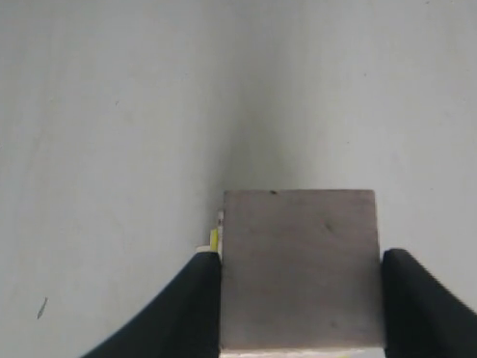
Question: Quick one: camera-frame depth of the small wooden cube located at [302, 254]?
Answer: 11 centimetres

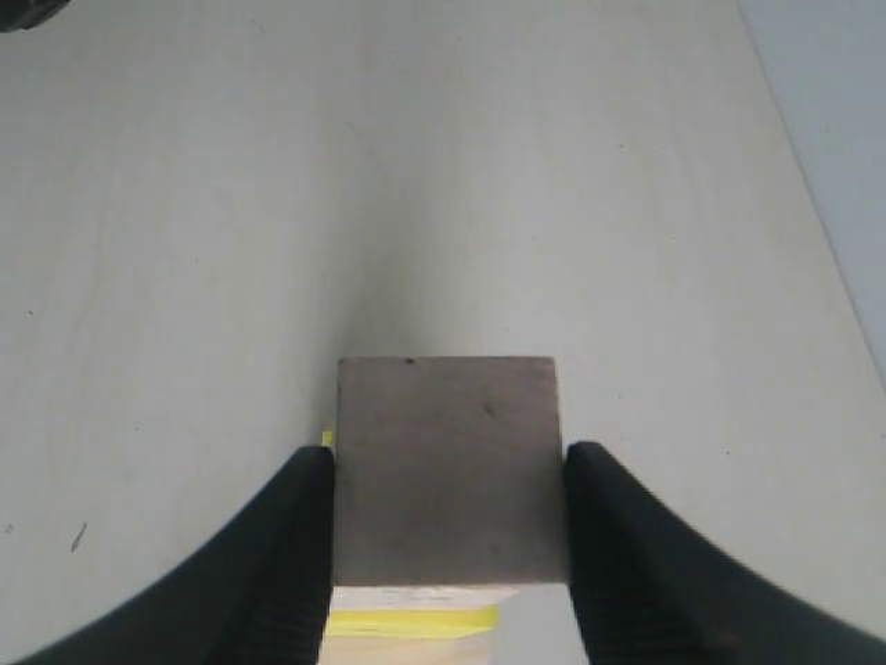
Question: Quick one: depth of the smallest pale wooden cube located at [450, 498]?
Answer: 10 centimetres

